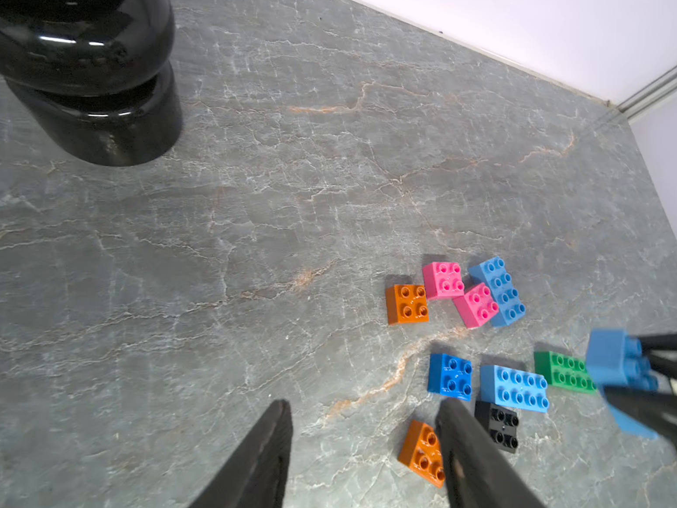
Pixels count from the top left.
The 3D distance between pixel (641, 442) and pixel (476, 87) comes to 478 mm.
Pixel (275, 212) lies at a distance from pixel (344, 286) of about 88 mm.
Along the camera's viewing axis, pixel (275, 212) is 268 mm out.
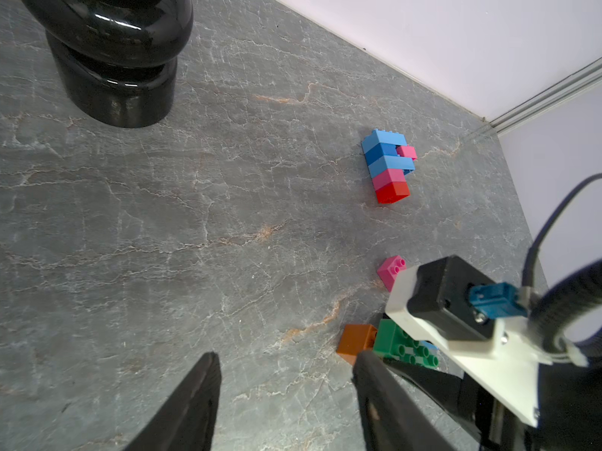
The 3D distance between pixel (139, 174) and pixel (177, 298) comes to 111 mm.
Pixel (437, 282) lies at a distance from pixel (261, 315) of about 164 mm.
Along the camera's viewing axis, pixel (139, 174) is 220 mm out.
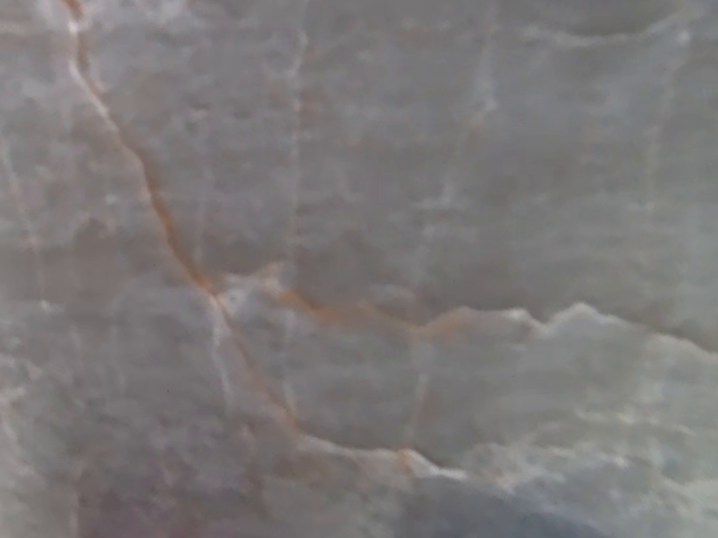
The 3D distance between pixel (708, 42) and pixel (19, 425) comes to 93 mm.
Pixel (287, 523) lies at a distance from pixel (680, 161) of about 64 mm.
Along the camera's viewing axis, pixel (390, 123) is 86 mm out.
